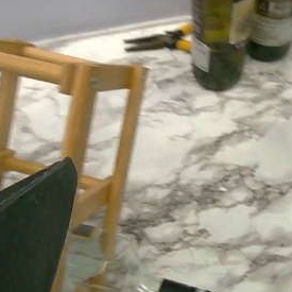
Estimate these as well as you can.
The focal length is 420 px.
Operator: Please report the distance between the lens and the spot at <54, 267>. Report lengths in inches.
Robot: About 5.5 in
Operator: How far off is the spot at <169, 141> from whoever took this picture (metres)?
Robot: About 0.522 m
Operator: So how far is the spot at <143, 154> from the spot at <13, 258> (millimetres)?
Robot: About 404 mm
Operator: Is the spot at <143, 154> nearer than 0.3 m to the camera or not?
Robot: No
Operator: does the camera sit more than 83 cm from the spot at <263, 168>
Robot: No
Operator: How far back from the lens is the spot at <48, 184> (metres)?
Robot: About 0.133 m
